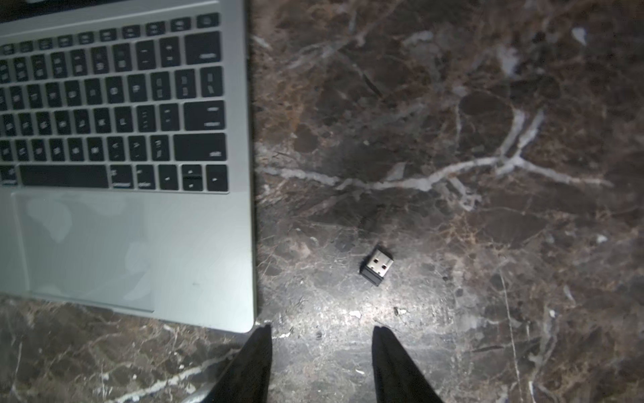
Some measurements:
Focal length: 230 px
### how far away is the point at [165, 235] from the point at [249, 44]
In centimeters, please.
13.7cm

### Identify whichever of the point at [165, 235] and the point at [249, 44] lies farther from the camera.
The point at [165, 235]

### From where this photo was taken, how far away is the point at [222, 214] (centimeters)?
15.3cm

### Give me the difference in range between the point at [214, 349] and the point at [519, 298], the first being farther. In centimeters, please.
5.0cm

